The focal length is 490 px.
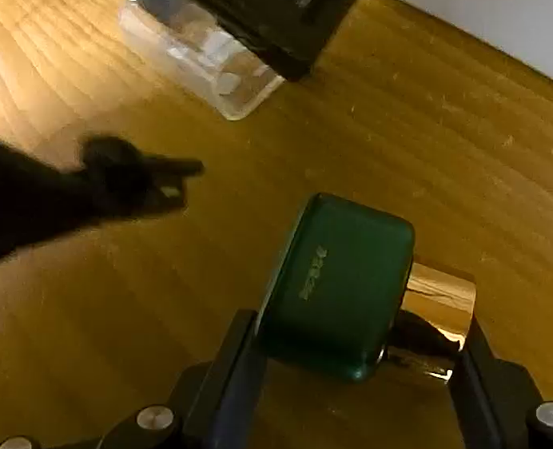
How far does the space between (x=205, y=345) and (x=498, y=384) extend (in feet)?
0.280

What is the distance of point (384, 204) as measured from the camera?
14.6cm

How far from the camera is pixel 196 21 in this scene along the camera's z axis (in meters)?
0.177

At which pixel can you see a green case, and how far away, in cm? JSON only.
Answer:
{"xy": [340, 286], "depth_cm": 10.0}

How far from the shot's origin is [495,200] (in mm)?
139

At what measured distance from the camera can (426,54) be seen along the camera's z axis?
165 millimetres

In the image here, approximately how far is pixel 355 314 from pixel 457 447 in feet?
0.180

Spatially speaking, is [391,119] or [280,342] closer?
[280,342]

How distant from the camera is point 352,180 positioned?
0.152m

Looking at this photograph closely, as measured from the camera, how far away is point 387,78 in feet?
0.538

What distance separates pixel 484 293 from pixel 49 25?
0.234 meters

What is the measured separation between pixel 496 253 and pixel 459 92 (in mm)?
59

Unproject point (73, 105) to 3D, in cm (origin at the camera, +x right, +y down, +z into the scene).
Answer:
(-8.7, -4.8, 19.2)

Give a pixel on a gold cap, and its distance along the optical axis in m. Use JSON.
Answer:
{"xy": [439, 310], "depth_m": 0.098}

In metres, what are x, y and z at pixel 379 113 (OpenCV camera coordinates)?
(0.034, -0.037, 0.159)

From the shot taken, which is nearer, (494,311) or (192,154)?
(494,311)

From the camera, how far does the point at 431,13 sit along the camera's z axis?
0.166m

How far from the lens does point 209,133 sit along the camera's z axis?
0.170m

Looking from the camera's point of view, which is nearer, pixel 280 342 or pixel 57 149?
pixel 280 342
